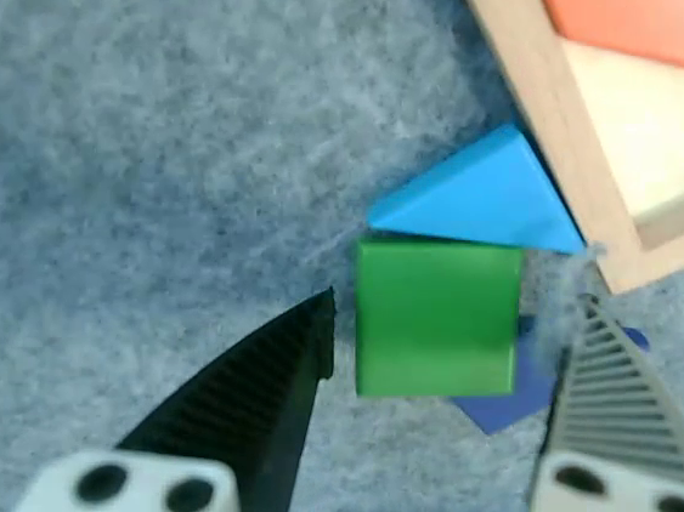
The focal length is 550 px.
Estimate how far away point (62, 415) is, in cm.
15.5
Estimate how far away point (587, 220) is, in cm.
11.3
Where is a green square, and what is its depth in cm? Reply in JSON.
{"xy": [437, 316], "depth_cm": 12.0}
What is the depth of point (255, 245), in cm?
12.4
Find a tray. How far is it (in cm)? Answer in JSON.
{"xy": [526, 64], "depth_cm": 9.5}
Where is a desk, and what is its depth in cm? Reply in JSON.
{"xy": [148, 112], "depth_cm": 10.6}
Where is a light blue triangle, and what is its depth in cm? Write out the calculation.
Location: (481, 198)
Edges: (473, 240), (486, 135)
Size in the image = √((486 − 473)² + (240 − 135)²) = 106 px
True size ≈ 2.2 cm
Distance from the camera = focal length × true size ÷ size in the image = 550 × 2.2 ÷ 106 = 11.4 cm
